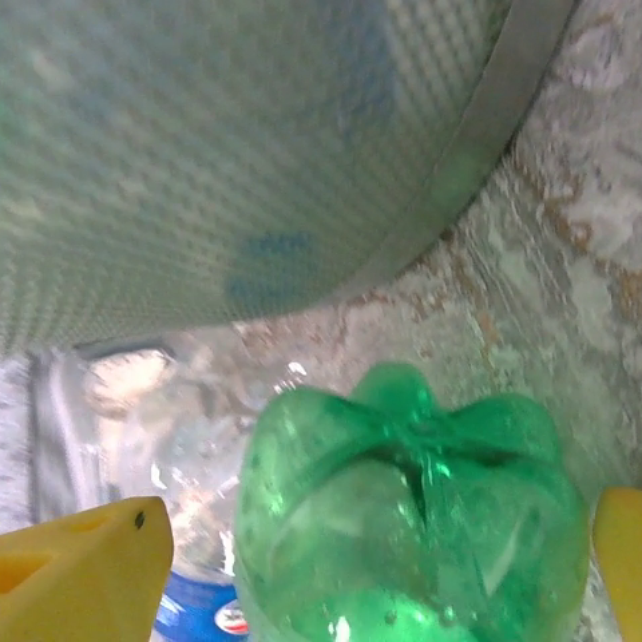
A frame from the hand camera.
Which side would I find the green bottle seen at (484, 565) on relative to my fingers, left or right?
right
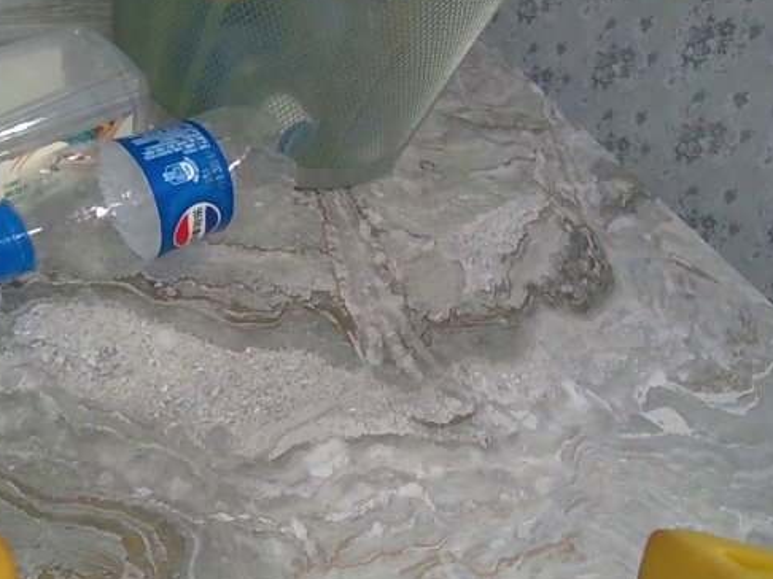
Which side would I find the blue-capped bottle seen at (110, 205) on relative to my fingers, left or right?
left
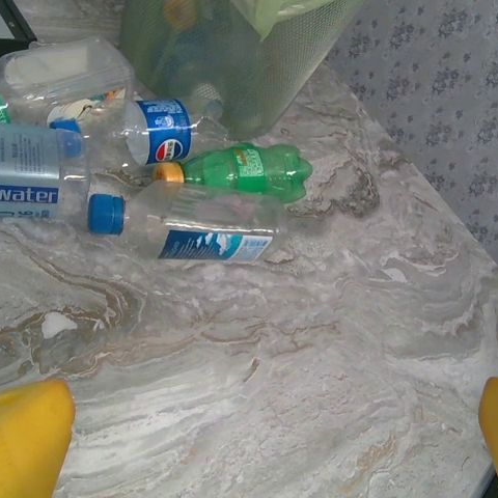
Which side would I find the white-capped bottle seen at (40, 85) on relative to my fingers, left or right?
left
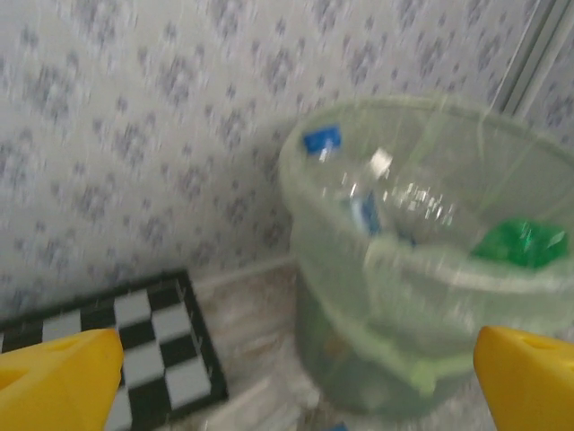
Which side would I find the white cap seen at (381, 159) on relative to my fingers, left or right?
right
